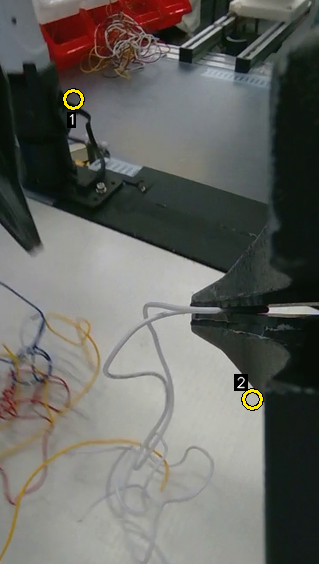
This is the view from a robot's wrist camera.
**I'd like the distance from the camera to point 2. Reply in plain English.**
In camera coordinates, point 2 has a depth of 31 cm.

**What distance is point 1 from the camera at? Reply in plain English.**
Point 1 lies at roughly 70 cm from the camera.

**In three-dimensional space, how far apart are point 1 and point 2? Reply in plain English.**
The distance separating point 1 and point 2 is roughly 63 cm.

